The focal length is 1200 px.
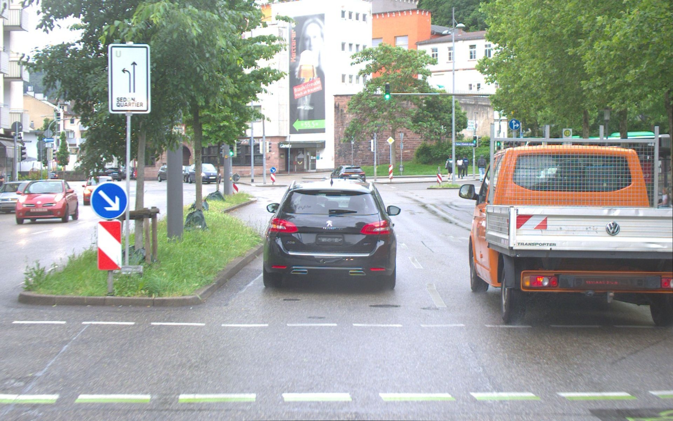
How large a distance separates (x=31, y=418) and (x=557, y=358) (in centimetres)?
502

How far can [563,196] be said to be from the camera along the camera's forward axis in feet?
43.8

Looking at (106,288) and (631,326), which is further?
(106,288)

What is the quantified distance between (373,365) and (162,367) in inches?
68.3

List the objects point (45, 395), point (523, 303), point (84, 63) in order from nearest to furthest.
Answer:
point (45, 395)
point (523, 303)
point (84, 63)

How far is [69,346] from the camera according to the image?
10637mm

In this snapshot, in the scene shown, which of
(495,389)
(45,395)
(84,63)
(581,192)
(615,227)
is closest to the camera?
(45,395)

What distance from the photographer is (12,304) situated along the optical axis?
1390 centimetres

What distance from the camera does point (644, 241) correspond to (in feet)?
36.7

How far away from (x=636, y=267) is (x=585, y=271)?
72.1 inches

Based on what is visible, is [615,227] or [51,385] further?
[615,227]

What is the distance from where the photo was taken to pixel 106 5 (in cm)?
1625

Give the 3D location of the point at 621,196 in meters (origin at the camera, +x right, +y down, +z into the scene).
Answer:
(3.19, -0.11, 13.30)

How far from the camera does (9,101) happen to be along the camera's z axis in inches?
2602

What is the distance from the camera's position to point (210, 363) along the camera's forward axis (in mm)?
10104

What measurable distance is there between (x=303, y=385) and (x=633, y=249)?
3.81 meters

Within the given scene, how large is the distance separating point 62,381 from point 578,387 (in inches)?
154

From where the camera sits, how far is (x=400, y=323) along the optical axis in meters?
12.8

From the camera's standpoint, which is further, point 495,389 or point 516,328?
point 516,328

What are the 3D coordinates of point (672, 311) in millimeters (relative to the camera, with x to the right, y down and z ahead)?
(3341, 1037, 11883)

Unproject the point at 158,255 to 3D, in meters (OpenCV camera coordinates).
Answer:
(-2.35, 0.66, 16.03)

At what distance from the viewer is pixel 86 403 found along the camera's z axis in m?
8.24

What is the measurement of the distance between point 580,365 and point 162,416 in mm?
4268
